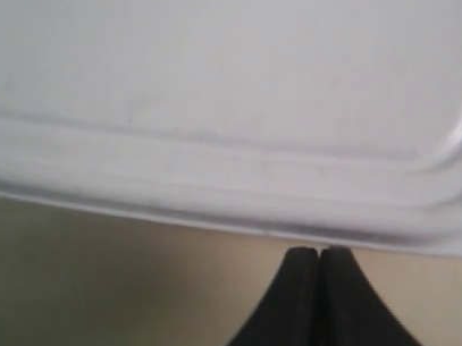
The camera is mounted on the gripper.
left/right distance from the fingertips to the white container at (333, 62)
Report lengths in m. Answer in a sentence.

The lateral offset of the white container from the gripper fingertips is 0.005 m right.

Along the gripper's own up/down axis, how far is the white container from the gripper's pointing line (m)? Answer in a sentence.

In the eye-in-hand camera, the up/down gap between the gripper's aim and the white container is 0.035 m up.

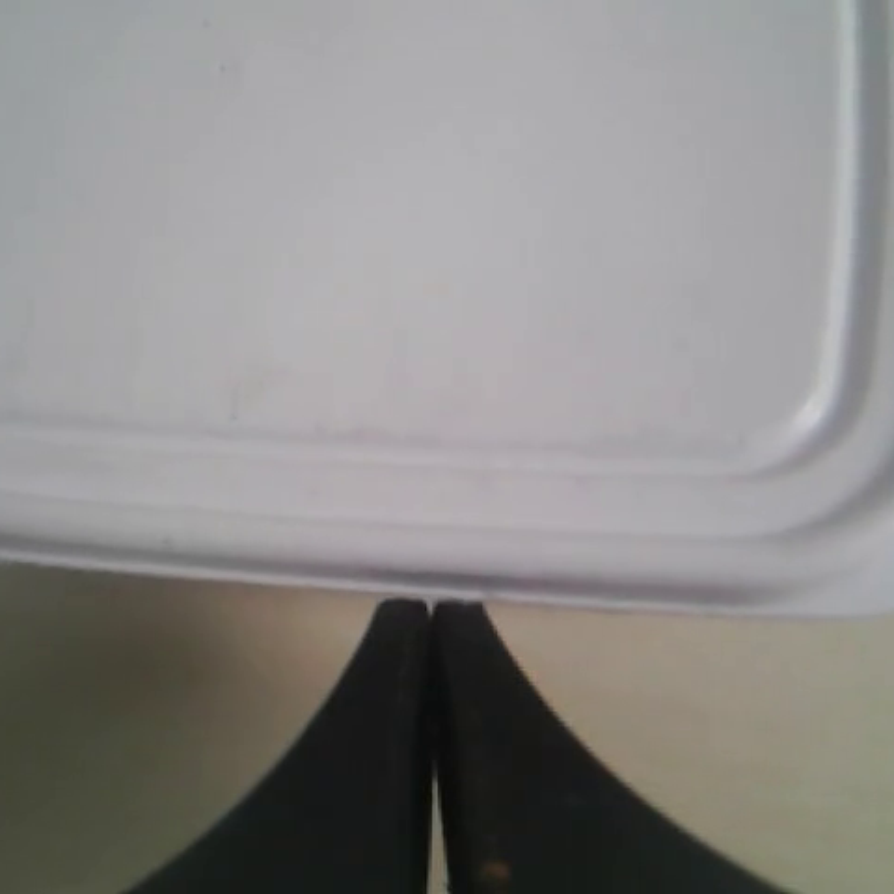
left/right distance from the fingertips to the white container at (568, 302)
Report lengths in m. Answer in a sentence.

The lateral offset of the white container from the gripper fingertips is 0.025 m right.

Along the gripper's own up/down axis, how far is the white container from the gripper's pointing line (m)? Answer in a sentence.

In the eye-in-hand camera, the up/down gap between the gripper's aim and the white container is 0.036 m up.

